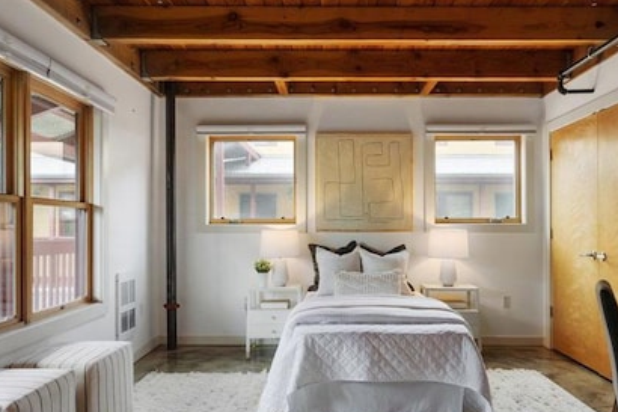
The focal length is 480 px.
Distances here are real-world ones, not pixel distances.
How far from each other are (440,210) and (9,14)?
3888 mm

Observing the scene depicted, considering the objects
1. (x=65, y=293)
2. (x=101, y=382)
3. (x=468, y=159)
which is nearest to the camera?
(x=101, y=382)

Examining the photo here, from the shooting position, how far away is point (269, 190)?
16.7ft

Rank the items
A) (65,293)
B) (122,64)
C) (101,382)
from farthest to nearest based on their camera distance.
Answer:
1. (122,64)
2. (65,293)
3. (101,382)

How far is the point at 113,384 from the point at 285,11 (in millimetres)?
2752

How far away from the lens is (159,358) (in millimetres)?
4403

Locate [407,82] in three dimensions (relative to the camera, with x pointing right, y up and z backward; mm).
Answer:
(1013, 1242, -4923)

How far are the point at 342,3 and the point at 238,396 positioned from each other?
2907mm

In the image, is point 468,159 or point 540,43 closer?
point 540,43

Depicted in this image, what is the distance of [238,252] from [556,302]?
322cm

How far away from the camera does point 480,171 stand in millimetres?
4995

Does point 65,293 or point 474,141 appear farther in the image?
point 474,141

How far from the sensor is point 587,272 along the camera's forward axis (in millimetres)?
3965

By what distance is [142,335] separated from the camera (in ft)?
14.9

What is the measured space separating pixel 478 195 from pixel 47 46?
397cm

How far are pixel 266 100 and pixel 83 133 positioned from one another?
1.92 metres

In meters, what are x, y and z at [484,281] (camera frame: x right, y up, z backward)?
(1.82, -0.78, -4.80)

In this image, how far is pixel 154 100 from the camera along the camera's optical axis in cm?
507

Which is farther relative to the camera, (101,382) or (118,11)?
(118,11)

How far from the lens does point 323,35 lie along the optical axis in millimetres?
3576

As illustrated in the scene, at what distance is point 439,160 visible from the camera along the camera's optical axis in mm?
5026

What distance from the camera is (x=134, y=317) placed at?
4.37 meters

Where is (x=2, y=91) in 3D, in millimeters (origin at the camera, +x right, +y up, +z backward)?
(-1734, 638, -2860)
